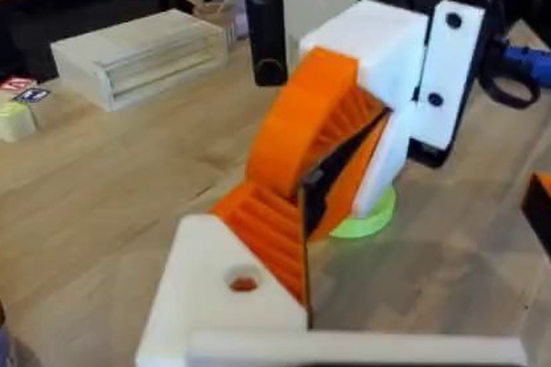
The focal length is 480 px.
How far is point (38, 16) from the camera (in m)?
3.06
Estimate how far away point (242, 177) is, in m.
0.48
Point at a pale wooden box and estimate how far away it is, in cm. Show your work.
Position in the image: (136, 58)
Edge pixels: (62, 82), (225, 37)
Apparent size = sqrt((225 - 62)^2 + (82 - 37)^2) = 169 px
Actual size: about 21.6 cm
Depth = focal length * actual size / apparent size = 480 * 21.6 / 169 = 61.3 cm
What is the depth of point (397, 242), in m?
0.41
